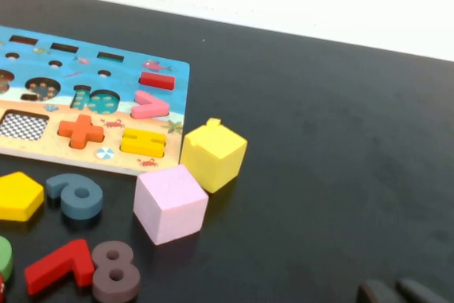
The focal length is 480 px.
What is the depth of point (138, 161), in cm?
32.4
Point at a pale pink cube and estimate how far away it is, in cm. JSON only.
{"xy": [171, 202], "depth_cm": 26.7}
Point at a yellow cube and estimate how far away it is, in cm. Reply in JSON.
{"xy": [215, 153], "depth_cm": 30.7}
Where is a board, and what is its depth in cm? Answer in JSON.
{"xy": [125, 71], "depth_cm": 41.2}
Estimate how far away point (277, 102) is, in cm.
43.2
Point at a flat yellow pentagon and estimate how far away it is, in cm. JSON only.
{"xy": [14, 196], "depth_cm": 27.1}
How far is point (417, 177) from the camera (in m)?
0.385
